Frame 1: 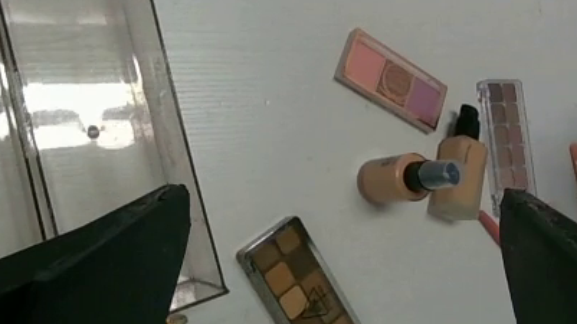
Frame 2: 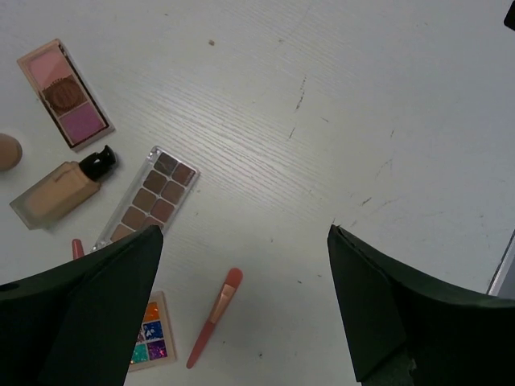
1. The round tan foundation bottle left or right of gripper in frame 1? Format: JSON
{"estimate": "right"}
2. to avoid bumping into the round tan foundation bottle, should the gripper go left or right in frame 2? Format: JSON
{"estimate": "right"}
